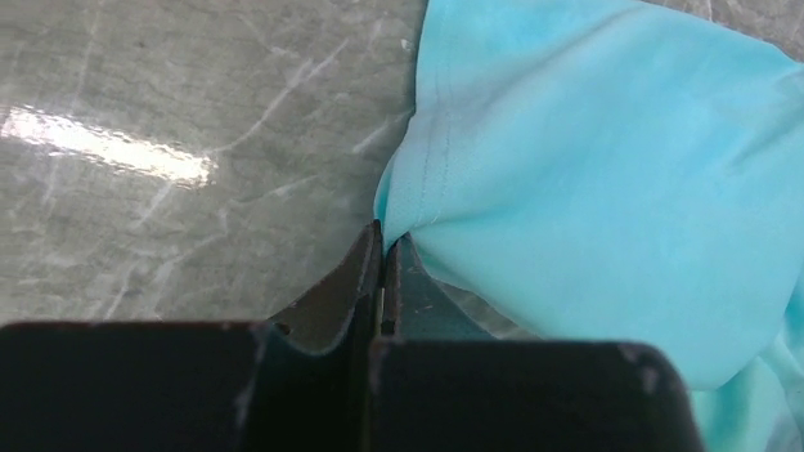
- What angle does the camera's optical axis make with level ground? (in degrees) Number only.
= 66
